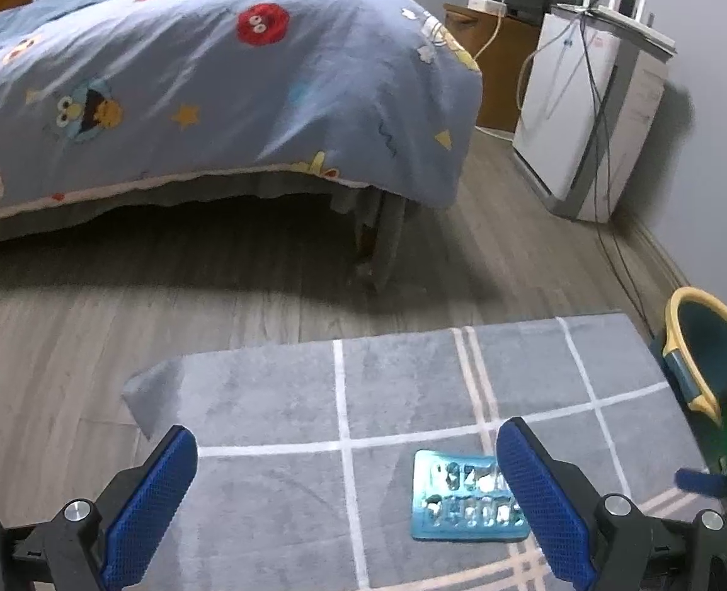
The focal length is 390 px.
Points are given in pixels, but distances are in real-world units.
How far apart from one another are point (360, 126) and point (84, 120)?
1.557ft

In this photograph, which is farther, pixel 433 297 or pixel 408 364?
pixel 433 297

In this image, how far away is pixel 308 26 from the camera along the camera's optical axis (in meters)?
0.47

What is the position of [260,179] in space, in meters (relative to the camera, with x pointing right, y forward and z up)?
(-0.173, 0.626, 0.200)

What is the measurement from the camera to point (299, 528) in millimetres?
231

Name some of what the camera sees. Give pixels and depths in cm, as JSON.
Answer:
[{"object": "wood floor", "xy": [34, 333], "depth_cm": 55.9}, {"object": "blue cartoon quilt", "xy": [172, 94], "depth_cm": 49.4}, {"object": "wooden cabinet", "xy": [494, 68], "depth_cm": 128.0}, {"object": "white appliance", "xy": [588, 113], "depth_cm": 80.6}, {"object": "teal blister pack", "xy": [465, 497], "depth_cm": 25.1}, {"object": "grey checked cloth", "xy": [399, 396], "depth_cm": 31.6}]

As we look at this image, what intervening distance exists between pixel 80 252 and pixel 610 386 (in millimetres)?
1011

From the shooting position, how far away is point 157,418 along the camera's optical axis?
29.3cm

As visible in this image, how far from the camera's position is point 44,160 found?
0.51 metres

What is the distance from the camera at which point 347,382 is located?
0.32 meters

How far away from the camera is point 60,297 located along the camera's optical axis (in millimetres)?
627

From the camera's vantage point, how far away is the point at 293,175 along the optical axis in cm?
62.3

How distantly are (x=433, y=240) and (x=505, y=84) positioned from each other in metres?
0.95

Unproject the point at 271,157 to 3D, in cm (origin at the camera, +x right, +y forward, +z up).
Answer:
(-14.0, 56.1, 21.4)

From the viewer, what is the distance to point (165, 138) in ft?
1.75

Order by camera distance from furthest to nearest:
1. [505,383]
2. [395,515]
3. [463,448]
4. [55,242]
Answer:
[55,242] → [505,383] → [463,448] → [395,515]

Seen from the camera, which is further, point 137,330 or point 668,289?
point 668,289

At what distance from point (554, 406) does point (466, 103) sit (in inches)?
18.27
